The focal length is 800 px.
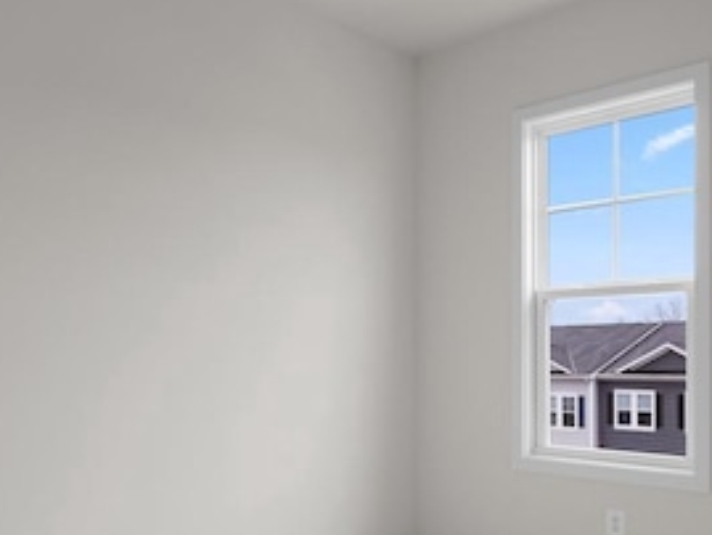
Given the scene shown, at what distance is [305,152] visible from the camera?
386cm

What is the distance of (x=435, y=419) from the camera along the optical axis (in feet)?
13.7

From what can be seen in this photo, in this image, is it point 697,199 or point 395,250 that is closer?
point 697,199

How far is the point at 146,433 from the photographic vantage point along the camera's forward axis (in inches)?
123

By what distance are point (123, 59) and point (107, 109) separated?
22 cm

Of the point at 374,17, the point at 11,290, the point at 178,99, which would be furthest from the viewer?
the point at 374,17

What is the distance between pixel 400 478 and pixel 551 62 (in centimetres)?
222

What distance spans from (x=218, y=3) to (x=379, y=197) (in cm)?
120

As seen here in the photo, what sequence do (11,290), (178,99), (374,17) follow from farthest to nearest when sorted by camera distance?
(374,17) → (178,99) → (11,290)

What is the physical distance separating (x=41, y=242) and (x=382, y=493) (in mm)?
2093

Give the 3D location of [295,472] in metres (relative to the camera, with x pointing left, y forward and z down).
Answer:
(0.27, 3.65, 0.95)

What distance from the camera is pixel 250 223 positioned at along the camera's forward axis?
3.58m

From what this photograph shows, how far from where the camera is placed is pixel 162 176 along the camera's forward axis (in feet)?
10.8

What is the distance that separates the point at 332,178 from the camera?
3.97 m

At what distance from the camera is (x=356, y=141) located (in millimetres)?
4107

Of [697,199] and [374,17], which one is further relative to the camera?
[374,17]

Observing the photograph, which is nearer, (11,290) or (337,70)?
(11,290)

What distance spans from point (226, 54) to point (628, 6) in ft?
5.77

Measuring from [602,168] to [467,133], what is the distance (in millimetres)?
765

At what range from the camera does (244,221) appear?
3559 mm

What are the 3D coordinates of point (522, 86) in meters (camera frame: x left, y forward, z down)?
(-0.82, 3.95, -0.87)

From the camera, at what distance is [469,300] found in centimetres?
408

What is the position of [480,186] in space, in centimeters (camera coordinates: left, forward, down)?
(-64, 409, -40)
